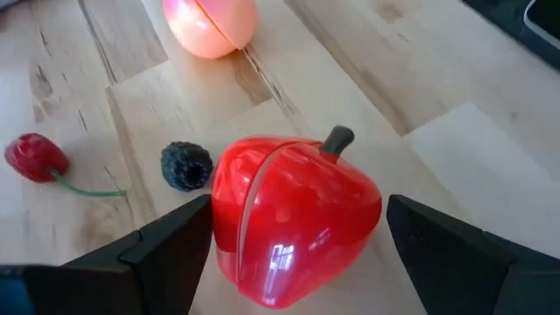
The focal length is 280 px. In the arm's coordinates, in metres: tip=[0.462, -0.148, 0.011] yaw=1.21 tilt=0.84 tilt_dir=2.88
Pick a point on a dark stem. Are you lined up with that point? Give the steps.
Dark stem: pixel (337, 141)
Spot straight below the gripper: (308, 209)
Gap right in the image ≈ 0.011 m
Gap up in the image ≈ 0.014 m
Image right, in the arm's axes = (cos(yaw), sin(yaw)) = (cos(1.21), sin(1.21)) = (0.353, 0.936)
Image up, in the arm's axes = (-sin(yaw), cos(yaw)) = (-0.936, 0.353)
Move = gap right × image right + gap up × image up = 0.011 × (0.353, 0.936) + 0.014 × (-0.936, 0.353) = (-0.009, 0.015) m
New position = tip + move = (0.462, -0.148) + (-0.009, 0.015) = (0.453, -0.133) m
Length of the move = √((-0.009)² + 0.015²) = 0.017 m
Lined up (within 0.02 m)? 0.017 < 0.02, so yes
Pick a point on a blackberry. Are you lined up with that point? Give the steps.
Blackberry: pixel (185, 164)
Spot straight below the gripper: (308, 209)
Gap right in the image ≈ -0.054 m
Gap up in the image ≈ 0.024 m
Image right, in the arm's axes = (cos(yaw), sin(yaw)) = (cos(1.21), sin(1.21)) = (0.353, 0.936)
Image up, in the arm's axes = (-sin(yaw), cos(yaw)) = (-0.936, 0.353)
Move = gap right × image right + gap up × image up = -0.054 × (0.353, 0.936) + 0.024 × (-0.936, 0.353) = (-0.042, -0.042) m
New position = tip + move = (0.462, -0.148) + (-0.042, -0.042) = (0.420, -0.190) m
Length of the move = √((-0.042)² + (-0.042)²) = 0.059 m
Lined up (within 0.02 m)? 0.059 ≥ 0.02, so no
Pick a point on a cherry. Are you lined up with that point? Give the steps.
Cherry: pixel (35, 157)
Spot straight below the gripper: (308, 209)
Gap right in the image ≈ -0.133 m
Gap up in the image ≈ 0.031 m
Image right, in the arm's axes = (cos(yaw), sin(yaw)) = (cos(1.21), sin(1.21)) = (0.353, 0.936)
Image up, in the arm's axes = (-sin(yaw), cos(yaw)) = (-0.936, 0.353)
Move = gap right × image right + gap up × image up = -0.133 × (0.353, 0.936) + 0.031 × (-0.936, 0.353) = (-0.076, -0.114) m
New position = tip + move = (0.462, -0.148) + (-0.076, -0.114) = (0.386, -0.262) m
Length of the move = √((-0.076)² + (-0.114)²) = 0.137 m
Lined up (within 0.02 m)? 0.137 ≥ 0.02, so no
